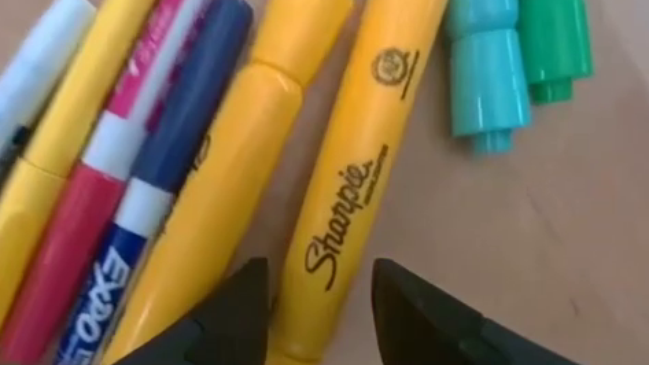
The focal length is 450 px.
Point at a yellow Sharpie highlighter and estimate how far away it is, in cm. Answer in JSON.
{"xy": [312, 2], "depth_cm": 9.9}
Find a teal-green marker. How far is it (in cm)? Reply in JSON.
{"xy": [552, 26], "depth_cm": 10.8}
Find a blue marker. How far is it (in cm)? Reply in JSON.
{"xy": [165, 158], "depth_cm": 10.1}
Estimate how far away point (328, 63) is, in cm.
11.6
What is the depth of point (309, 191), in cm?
10.6
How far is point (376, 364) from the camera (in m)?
0.125
